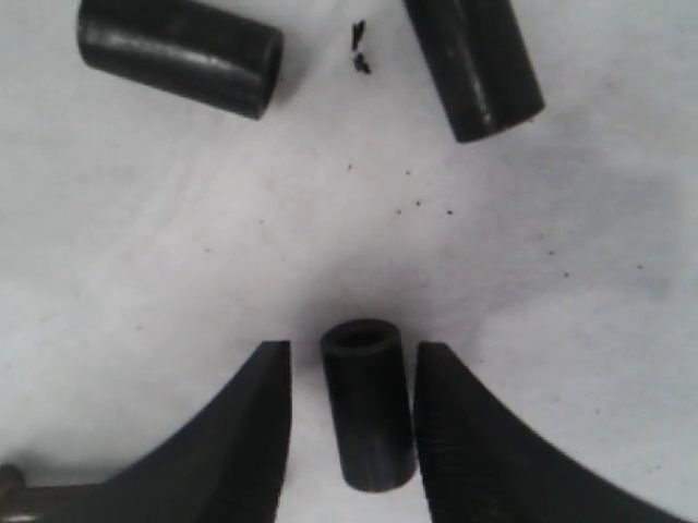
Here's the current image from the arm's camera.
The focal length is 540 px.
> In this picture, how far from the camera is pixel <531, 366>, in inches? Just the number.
4.9
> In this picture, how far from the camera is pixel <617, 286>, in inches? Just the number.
4.7
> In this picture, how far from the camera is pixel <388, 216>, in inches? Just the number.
4.7
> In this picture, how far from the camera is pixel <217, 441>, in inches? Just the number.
3.0
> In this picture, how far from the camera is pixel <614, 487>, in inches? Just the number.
2.6
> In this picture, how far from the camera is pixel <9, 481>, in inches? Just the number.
5.3
